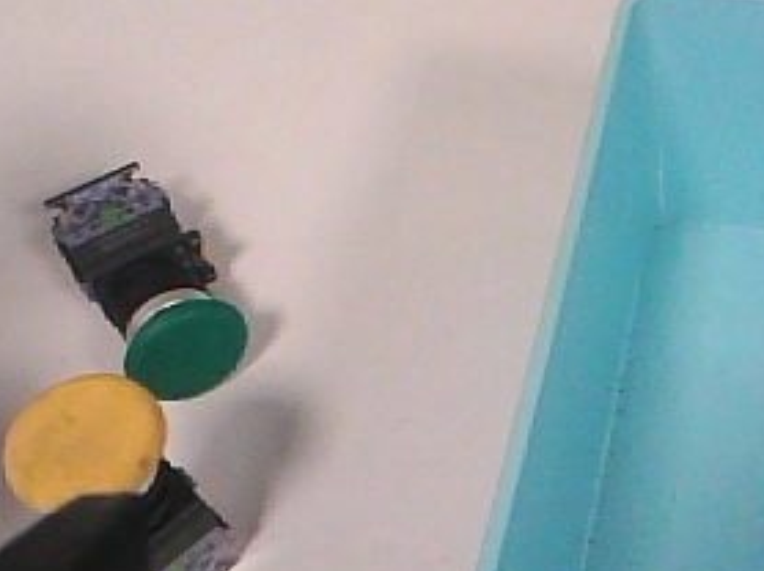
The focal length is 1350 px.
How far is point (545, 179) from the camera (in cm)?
48.5
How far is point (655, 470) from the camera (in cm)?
41.0
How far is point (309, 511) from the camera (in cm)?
41.0
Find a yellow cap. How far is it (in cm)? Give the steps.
Location: (89, 437)
Edge pixels: (4, 456), (162, 421)
Size in the image = sqrt((162 - 4)**2 + (456 - 421)**2) = 162 px
True size ~ 3.8 cm
Depth = focal length * true size / size in the image = 1350 * 3.8 / 162 = 31.7 cm
